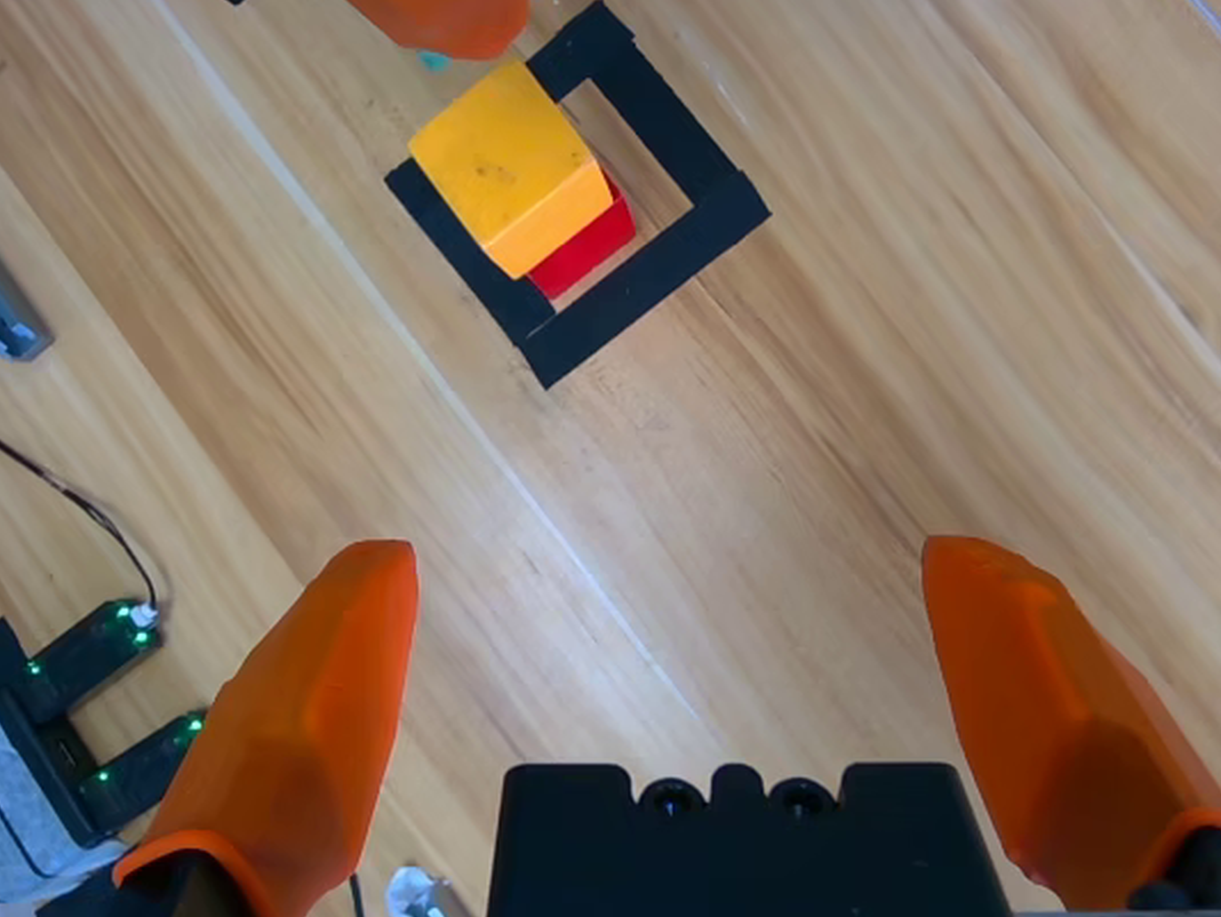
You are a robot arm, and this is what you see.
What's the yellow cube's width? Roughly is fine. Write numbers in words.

Four centimetres

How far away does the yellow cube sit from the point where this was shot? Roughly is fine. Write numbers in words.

Twenty-five centimetres

